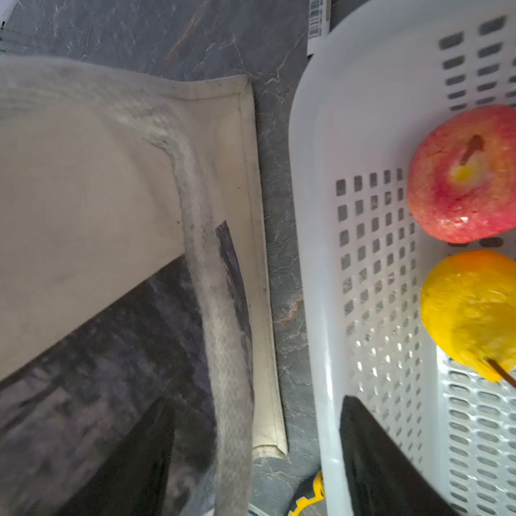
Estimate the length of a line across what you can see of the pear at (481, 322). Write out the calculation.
Physical size ≈ 5.3 cm
Opposite edges: (465, 366), (507, 257)
Apparent size = √((507 − 465)² + (366 − 257)²) = 117 px
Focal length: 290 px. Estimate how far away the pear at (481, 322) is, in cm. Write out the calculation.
Depth = focal length × physical size / apparent size = 290 × 5.3 / 117 = 13.1 cm
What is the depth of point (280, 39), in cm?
21.7
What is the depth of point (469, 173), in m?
0.126
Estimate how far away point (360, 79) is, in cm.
10.4
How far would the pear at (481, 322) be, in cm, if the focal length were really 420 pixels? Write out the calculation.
Depth = focal length × physical size / apparent size = 420 × 5.3 / 117 = 19.0 cm
